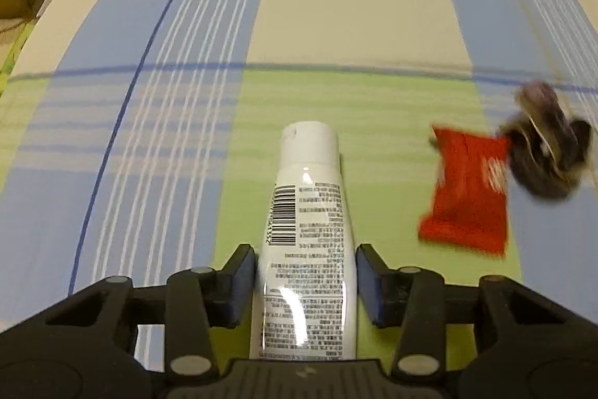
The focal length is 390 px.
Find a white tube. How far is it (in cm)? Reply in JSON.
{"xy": [306, 288], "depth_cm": 13.8}
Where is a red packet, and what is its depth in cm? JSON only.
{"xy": [468, 214], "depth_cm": 16.7}
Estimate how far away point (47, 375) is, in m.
0.048
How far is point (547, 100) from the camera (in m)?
0.164
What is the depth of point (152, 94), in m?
0.225
